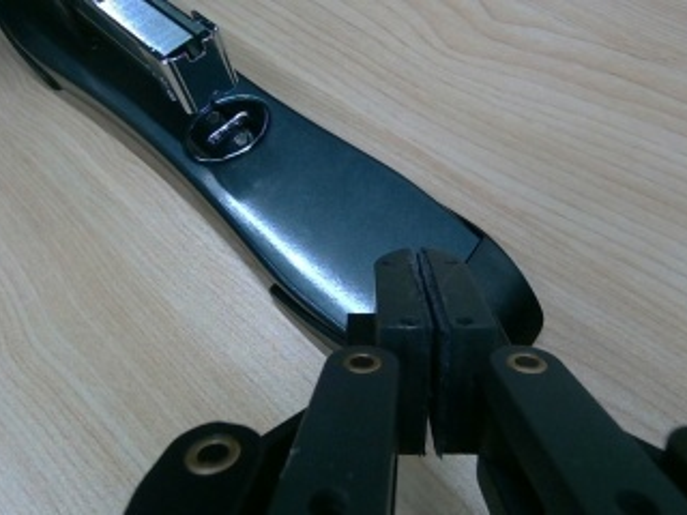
Prompt: Tell me the distance from the camera to the spot at pixel (441,486).
Response: Estimated at 106 mm.

Prompt: Tell me the distance from the camera to the spot at pixel (183,277).
Response: Estimated at 142 mm.

Prompt: Tell me the distance from the camera to the spot at pixel (587,265).
Response: Estimated at 129 mm.

